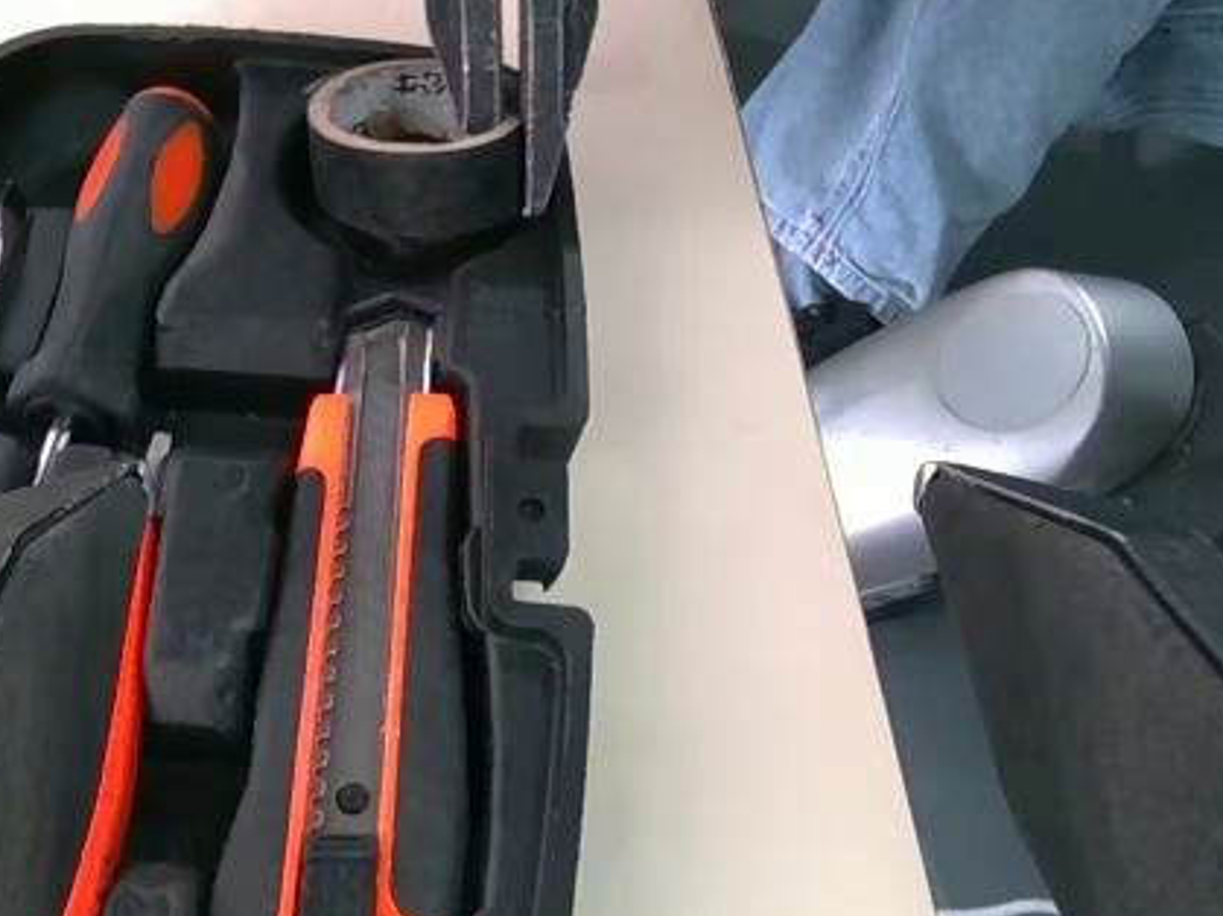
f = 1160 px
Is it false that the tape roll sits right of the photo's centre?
yes
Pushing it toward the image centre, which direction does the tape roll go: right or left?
right
